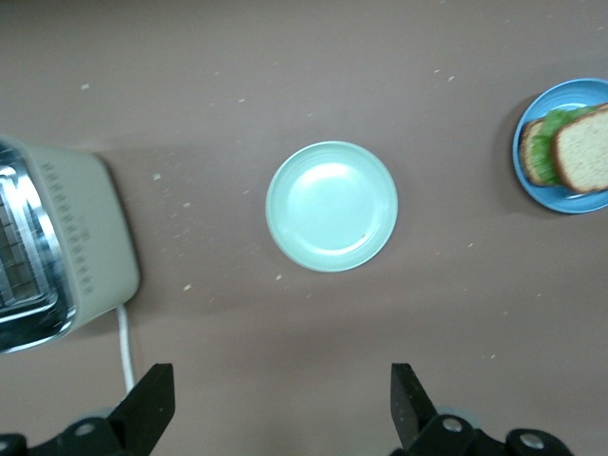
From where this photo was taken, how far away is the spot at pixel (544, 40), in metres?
Roughly 0.554 m
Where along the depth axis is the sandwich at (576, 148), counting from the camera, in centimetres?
Roughly 51.5 cm
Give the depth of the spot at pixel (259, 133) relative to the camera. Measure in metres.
Roughly 0.576 m
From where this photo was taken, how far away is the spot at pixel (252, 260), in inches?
Roughly 23.5 in
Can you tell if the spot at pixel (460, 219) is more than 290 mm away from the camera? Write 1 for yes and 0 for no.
1
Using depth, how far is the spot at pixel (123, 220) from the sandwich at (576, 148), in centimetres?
Roughly 67.9 cm
